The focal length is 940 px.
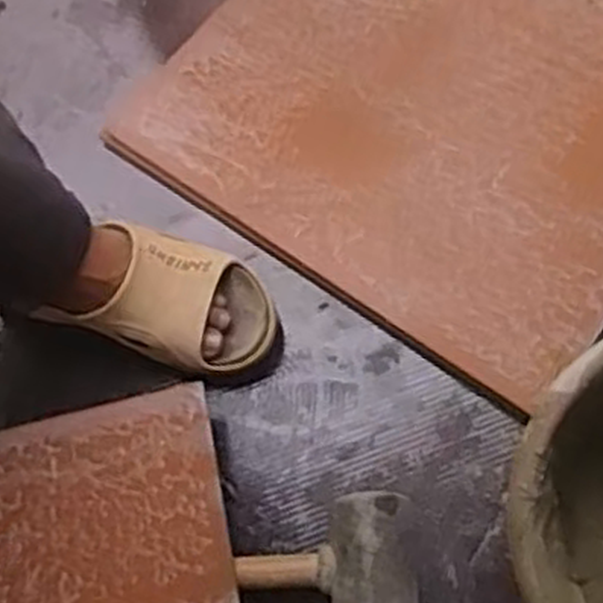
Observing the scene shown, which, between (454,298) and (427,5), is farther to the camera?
(427,5)

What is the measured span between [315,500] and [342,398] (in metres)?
0.091

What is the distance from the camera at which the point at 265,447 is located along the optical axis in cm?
81.4

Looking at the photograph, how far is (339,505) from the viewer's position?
727mm

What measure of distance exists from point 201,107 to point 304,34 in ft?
0.429

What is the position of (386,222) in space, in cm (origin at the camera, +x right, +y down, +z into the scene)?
(8.0, -7.3, 87.0)

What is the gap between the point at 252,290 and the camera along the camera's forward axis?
0.837 metres

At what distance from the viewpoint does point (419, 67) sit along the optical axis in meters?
0.927

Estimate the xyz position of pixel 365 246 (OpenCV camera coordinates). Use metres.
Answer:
(0.059, -0.050, 0.861)

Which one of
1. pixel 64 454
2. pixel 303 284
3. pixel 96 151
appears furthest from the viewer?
pixel 96 151

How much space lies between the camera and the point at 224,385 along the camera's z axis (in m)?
0.846

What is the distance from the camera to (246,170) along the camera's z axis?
89.6 centimetres

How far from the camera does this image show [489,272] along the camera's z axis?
84.0cm

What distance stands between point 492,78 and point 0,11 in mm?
511

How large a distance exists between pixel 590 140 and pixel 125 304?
455mm

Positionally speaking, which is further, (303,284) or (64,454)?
(303,284)

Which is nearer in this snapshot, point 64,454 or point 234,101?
point 64,454

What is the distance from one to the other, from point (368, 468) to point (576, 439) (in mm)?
177

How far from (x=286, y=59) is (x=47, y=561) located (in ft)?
1.672

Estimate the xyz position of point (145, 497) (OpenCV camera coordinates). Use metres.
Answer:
(-0.122, 0.155, 0.764)

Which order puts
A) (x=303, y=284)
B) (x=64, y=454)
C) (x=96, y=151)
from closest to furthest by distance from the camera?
1. (x=64, y=454)
2. (x=303, y=284)
3. (x=96, y=151)

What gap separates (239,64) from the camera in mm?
938

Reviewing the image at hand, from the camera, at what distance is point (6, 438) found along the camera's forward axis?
797mm
